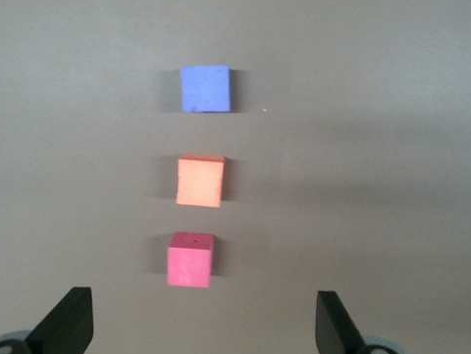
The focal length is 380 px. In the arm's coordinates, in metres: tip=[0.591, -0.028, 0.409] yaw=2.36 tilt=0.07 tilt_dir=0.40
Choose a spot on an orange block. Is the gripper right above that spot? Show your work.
Orange block: pixel (200, 171)
Going straight down, the gripper lands at: (229, 168)
Error right in the picture ≈ -0.037 m
Error up in the picture ≈ 0.006 m
Picture right, in the arm's axes = (cos(yaw), sin(yaw)) = (cos(2.36), sin(2.36)) = (-0.710, 0.704)
Picture up, in the arm's axes = (-sin(yaw), cos(yaw)) = (-0.704, -0.710)
Move = error right × picture right + error up × picture up = -0.037 × (-0.710, 0.704) + 0.006 × (-0.704, -0.710) = (0.022, -0.030) m
New position = tip + move = (0.591, -0.028) + (0.022, -0.030) = (0.613, -0.058) m
Length of the move = √(0.022² + (-0.030)²) = 0.037 m
Lined up (within 0.02 m)? 0.037 ≥ 0.02, so no
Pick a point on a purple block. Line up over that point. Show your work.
Purple block: pixel (204, 83)
Going straight down, the gripper lands at: (229, 168)
Error right in the picture ≈ -0.029 m
Error up in the picture ≈ 0.122 m
Picture right, in the arm's axes = (cos(yaw), sin(yaw)) = (cos(2.36), sin(2.36)) = (-0.710, 0.704)
Picture up, in the arm's axes = (-sin(yaw), cos(yaw)) = (-0.704, -0.710)
Move = error right × picture right + error up × picture up = -0.029 × (-0.710, 0.704) + 0.122 × (-0.704, -0.710) = (-0.065, -0.107) m
New position = tip + move = (0.591, -0.028) + (-0.065, -0.107) = (0.526, -0.135) m
Length of the move = √((-0.065)² + (-0.107)²) = 0.125 m
Lined up before moving (within 0.02 m)? 0.125 ≥ 0.02, so no
